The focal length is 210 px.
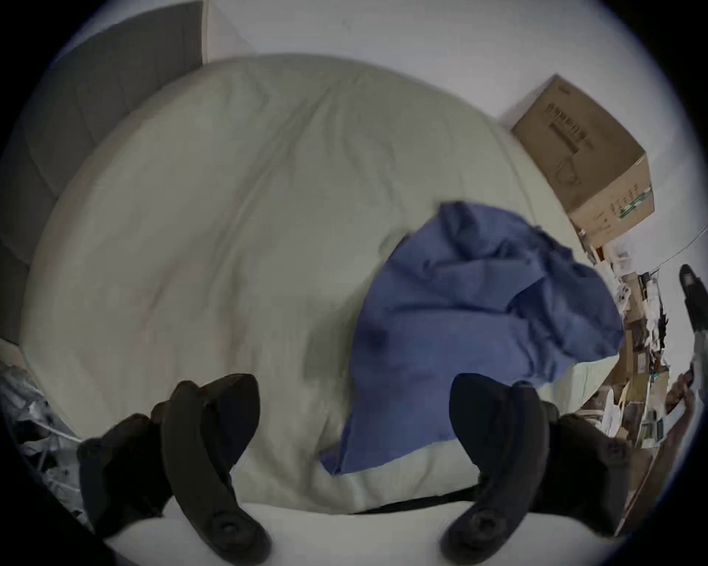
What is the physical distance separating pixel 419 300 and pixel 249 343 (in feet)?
0.451

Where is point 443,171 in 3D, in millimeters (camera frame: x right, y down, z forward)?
(134, -170, 269)

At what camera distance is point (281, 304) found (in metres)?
0.149

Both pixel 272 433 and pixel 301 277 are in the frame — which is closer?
pixel 272 433

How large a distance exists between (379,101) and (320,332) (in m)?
0.468

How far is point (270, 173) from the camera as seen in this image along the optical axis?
192 mm

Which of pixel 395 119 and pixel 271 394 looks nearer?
pixel 271 394

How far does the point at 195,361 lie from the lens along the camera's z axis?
116mm

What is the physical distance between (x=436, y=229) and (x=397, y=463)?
229 millimetres

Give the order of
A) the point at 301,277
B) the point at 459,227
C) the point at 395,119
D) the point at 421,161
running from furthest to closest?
the point at 395,119, the point at 421,161, the point at 459,227, the point at 301,277

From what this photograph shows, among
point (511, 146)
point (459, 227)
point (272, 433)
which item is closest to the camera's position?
point (272, 433)

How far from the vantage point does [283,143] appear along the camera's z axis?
0.702 feet

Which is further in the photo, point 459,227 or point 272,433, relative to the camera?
point 459,227

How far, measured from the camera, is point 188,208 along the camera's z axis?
15.5cm

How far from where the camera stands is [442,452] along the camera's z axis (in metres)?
0.136

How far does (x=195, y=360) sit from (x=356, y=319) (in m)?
0.126

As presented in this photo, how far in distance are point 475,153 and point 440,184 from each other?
0.219 m

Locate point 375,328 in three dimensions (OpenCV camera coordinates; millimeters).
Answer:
(16, 33, 155)

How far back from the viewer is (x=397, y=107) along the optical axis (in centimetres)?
33.8

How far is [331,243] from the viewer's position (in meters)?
0.177

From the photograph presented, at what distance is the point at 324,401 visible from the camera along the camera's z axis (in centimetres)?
13.1

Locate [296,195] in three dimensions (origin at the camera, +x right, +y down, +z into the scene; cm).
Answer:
(-5.7, -8.7, 18.8)

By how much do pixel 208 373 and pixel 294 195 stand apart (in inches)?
6.77
